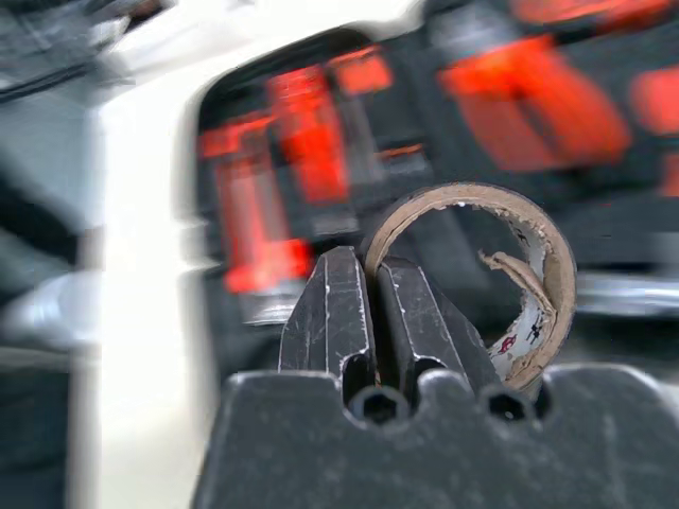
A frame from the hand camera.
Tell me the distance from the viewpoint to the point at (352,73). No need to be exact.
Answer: roughly 25 centimetres
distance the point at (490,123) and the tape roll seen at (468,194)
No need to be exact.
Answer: roughly 15 centimetres
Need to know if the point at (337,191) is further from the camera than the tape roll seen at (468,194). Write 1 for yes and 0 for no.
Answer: 1
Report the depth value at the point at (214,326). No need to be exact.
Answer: roughly 20 centimetres
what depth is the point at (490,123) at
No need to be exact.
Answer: roughly 21 centimetres
